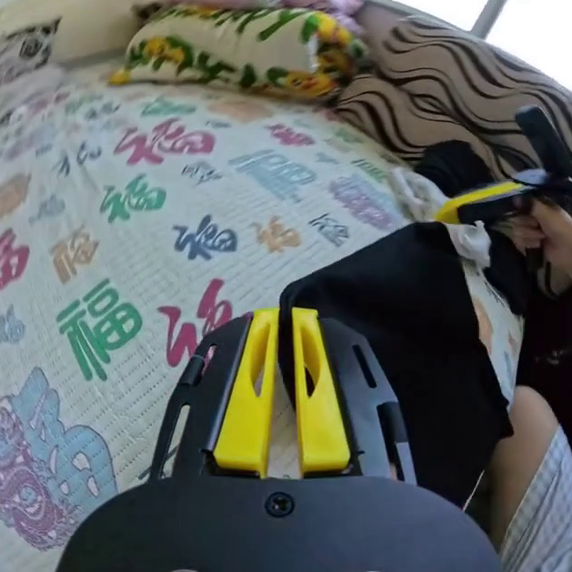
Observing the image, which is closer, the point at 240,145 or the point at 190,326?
the point at 190,326

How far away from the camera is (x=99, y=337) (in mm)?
267

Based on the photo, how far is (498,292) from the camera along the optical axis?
1.907ft

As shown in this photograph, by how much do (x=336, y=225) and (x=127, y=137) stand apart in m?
0.557

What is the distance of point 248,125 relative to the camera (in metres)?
0.675

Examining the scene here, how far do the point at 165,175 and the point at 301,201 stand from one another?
0.281m

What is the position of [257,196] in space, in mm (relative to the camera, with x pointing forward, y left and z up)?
(481, 54, 174)

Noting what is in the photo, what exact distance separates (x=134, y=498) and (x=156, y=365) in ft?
0.864

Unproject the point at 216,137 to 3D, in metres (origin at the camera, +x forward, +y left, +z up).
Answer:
(0.583, 0.175, 0.382)

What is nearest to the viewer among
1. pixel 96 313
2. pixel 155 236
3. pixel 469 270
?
pixel 96 313

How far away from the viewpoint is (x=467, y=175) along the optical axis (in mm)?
645

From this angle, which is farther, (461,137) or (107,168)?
(461,137)

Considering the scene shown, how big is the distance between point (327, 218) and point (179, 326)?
13.61 inches

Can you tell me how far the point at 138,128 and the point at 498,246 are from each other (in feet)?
3.781

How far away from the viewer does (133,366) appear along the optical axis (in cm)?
26.3

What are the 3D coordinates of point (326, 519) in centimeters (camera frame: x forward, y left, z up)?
(3.9, -0.9, -4.9)

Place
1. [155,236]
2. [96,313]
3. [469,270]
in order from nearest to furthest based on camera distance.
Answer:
[96,313], [155,236], [469,270]

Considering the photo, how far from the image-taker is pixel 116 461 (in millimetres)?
200

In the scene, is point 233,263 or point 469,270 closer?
point 233,263

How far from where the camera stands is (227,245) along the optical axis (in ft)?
1.290

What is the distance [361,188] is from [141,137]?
57.1cm

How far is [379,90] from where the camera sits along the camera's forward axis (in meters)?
0.827

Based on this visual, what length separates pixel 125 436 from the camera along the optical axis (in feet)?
0.715
